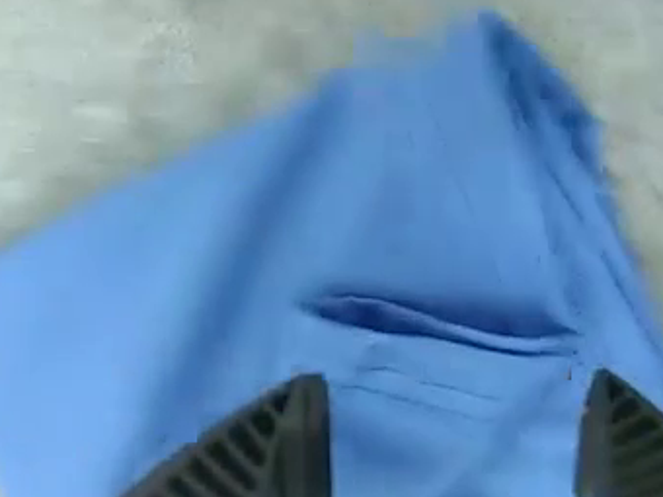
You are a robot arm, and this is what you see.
From the viewpoint of this photo, the surface at (x=45, y=293) is 230mm away.
From the viewpoint of this photo, the surface at (x=45, y=230) is 231mm away.
The z-distance from the camera to the surface at (x=535, y=266) is 213mm.
